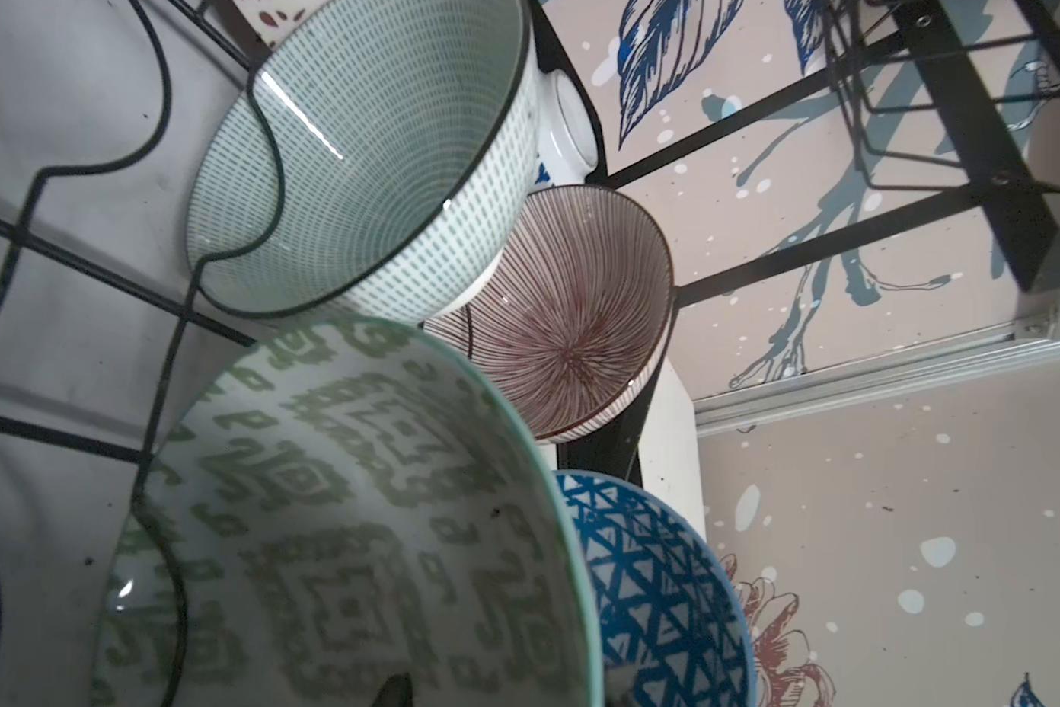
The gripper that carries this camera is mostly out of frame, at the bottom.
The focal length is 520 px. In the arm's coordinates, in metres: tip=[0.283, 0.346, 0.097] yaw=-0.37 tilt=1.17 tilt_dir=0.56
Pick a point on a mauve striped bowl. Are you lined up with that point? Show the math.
Mauve striped bowl: pixel (571, 314)
Going straight down, the gripper lands at: (347, 686)
Error right in the image: about 0.121 m
Error up in the image: about 0.148 m
Image right, in the arm's axes = (cos(yaw), sin(yaw)) = (cos(-0.37), sin(-0.37)) = (0.932, -0.362)
Image up, in the arm's axes = (-sin(yaw), cos(yaw)) = (0.362, 0.932)
Move = error right * image right + error up * image up = 0.121 * (0.932, -0.362) + 0.148 * (0.362, 0.932) = (0.166, 0.094) m
Target = tip + move = (0.283, 0.346) + (0.166, 0.094) = (0.449, 0.440) m
Length of the move = sqrt(0.166^2 + 0.094^2) = 0.191 m
Lined up (within 0.02 m)? 0.191 >= 0.02, so no
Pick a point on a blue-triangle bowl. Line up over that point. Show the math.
Blue-triangle bowl: pixel (662, 613)
Going straight down, the gripper lands at: (347, 686)
Error right in the image: about 0.110 m
Error up in the image: about 0.014 m
Image right, in the arm's axes = (cos(yaw), sin(yaw)) = (cos(-0.37), sin(-0.37)) = (0.932, -0.362)
Image up, in the arm's axes = (-sin(yaw), cos(yaw)) = (0.362, 0.932)
Move = error right * image right + error up * image up = 0.110 * (0.932, -0.362) + 0.014 * (0.362, 0.932) = (0.108, -0.027) m
Target = tip + move = (0.283, 0.346) + (0.108, -0.027) = (0.391, 0.319) m
Length of the move = sqrt(0.108^2 + (-0.027)^2) = 0.111 m
Lined up to begin with (within 0.02 m)? 0.111 >= 0.02, so no
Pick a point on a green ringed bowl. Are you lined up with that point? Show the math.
Green ringed bowl: pixel (359, 140)
Going straight down, the gripper lands at: (347, 686)
Error right in the image: about -0.006 m, ignoring height (the point only appears right of the landing spot because of the viewpoint)
Error up in the image: about 0.153 m
Image right, in the arm's axes = (cos(yaw), sin(yaw)) = (cos(-0.37), sin(-0.37)) = (0.932, -0.362)
Image up, in the arm's axes = (-sin(yaw), cos(yaw)) = (0.362, 0.932)
Move = error right * image right + error up * image up = -0.006 * (0.932, -0.362) + 0.153 * (0.362, 0.932) = (0.050, 0.145) m
Target = tip + move = (0.283, 0.346) + (0.050, 0.145) = (0.333, 0.491) m
Length of the move = sqrt(0.050^2 + 0.145^2) = 0.153 m
Lined up (within 0.02 m)? 0.153 >= 0.02, so no
